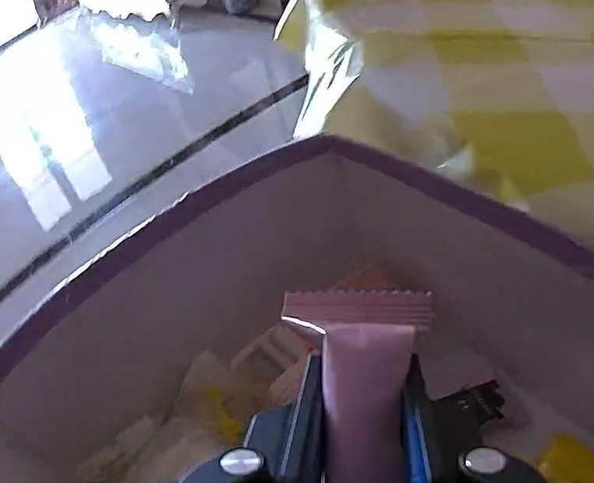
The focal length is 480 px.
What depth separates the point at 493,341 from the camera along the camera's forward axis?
0.250 metres

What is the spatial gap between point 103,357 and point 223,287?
78 millimetres

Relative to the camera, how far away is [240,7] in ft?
9.063

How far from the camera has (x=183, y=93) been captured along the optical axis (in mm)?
2127

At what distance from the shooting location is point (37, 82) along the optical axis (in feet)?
9.402

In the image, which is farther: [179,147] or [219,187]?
[179,147]

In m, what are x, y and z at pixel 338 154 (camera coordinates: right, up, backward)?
(0.023, 0.048, -0.262)

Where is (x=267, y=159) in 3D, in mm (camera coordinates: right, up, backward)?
(-17, 44, -259)

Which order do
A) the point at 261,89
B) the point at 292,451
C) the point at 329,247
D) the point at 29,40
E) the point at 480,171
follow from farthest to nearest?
the point at 29,40
the point at 261,89
the point at 329,247
the point at 480,171
the point at 292,451

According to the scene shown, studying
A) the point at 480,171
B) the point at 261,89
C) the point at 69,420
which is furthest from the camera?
the point at 261,89

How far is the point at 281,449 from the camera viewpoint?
8.6 centimetres

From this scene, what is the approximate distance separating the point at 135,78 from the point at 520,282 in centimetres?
256.9

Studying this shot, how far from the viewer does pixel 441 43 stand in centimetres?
27.9

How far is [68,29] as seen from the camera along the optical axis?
3.646 meters

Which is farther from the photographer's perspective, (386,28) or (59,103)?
(59,103)

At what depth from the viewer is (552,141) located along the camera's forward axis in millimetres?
194

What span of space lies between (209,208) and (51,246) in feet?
5.060

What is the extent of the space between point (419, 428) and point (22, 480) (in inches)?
7.83

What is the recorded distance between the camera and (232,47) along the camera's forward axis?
2406mm

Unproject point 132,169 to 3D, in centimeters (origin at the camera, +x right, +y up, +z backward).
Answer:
(-63.8, 27.3, -175.9)

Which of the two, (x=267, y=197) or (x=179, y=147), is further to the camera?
(x=179, y=147)

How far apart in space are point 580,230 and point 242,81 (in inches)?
81.73

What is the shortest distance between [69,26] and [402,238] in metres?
4.563
